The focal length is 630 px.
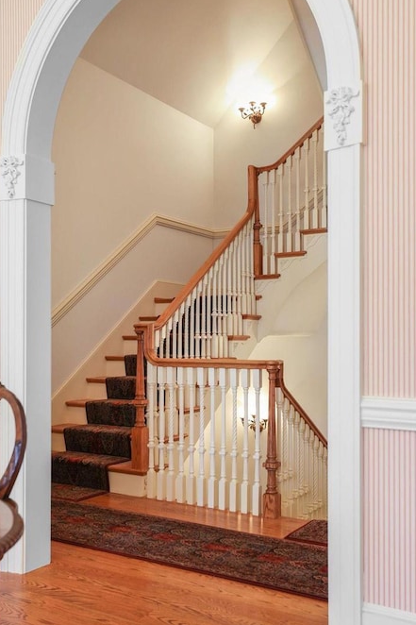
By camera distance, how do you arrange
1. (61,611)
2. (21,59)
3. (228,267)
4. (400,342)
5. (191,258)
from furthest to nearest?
(191,258) > (228,267) > (21,59) > (61,611) > (400,342)

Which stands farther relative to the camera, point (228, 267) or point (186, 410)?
point (228, 267)

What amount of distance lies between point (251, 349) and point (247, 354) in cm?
11

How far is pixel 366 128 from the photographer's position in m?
2.18

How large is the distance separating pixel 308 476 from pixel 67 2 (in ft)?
11.9

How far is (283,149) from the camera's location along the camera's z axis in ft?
24.5

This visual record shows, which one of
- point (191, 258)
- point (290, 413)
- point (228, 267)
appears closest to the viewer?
point (290, 413)

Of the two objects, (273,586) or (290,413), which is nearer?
(273,586)

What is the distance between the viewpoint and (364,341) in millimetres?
2157

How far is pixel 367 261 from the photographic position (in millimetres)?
2161

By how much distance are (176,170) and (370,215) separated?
17.5 ft

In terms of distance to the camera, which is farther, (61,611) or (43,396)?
(43,396)

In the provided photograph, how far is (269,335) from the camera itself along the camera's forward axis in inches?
249

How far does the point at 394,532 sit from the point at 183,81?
606 cm

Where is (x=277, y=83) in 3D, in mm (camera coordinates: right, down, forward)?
(825, -2699, 7484)

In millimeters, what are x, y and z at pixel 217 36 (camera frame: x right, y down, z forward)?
(103, -2999, 6910)

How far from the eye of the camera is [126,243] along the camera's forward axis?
250 inches

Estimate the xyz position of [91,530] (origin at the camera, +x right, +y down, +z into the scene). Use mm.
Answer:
(-667, 1241, 3562)

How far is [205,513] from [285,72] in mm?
5424

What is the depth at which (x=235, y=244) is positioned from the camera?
6.04 m

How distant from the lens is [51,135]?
3174mm

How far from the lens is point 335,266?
7.23 ft

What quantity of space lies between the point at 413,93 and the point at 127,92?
4.87 metres
